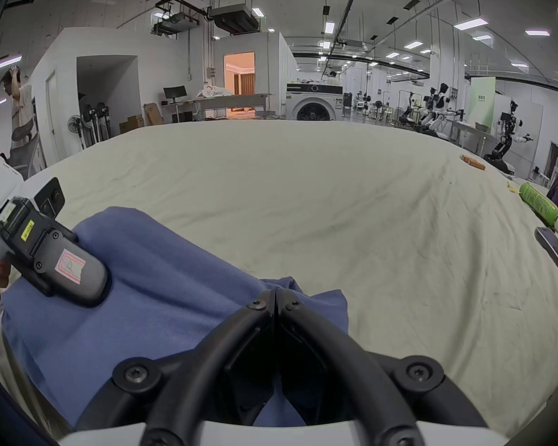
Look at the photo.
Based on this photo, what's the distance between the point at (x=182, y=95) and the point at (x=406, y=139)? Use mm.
6467
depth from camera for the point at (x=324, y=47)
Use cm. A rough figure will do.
581
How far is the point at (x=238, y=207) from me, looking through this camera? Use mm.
232
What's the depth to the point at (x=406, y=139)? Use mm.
620
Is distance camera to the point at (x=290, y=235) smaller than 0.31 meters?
Yes.
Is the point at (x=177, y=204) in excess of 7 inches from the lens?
Yes.
